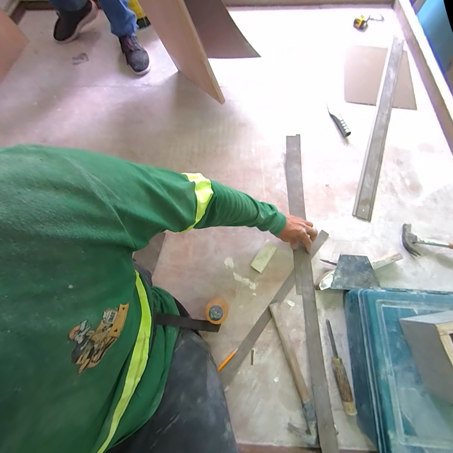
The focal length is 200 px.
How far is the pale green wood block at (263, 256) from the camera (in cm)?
62.4
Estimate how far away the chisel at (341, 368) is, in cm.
52.6
